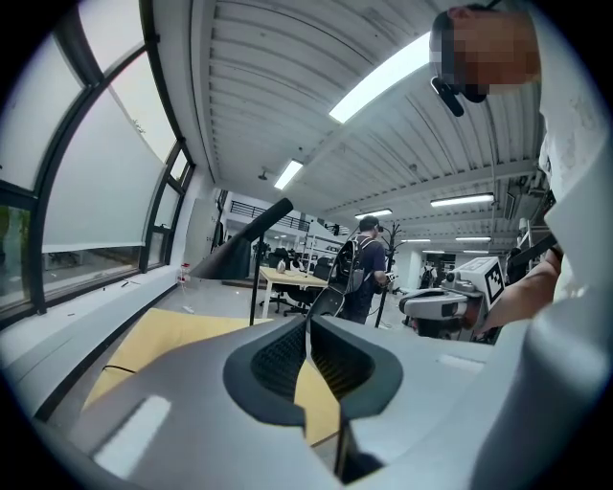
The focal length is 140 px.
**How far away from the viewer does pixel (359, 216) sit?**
4066 mm

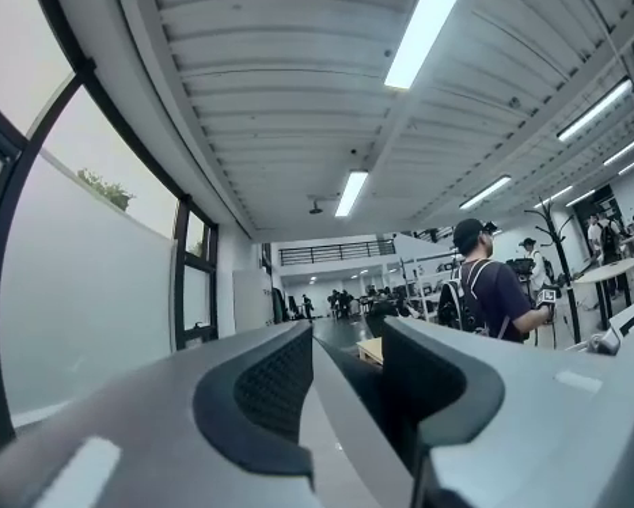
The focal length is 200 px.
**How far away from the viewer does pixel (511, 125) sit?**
1571 mm

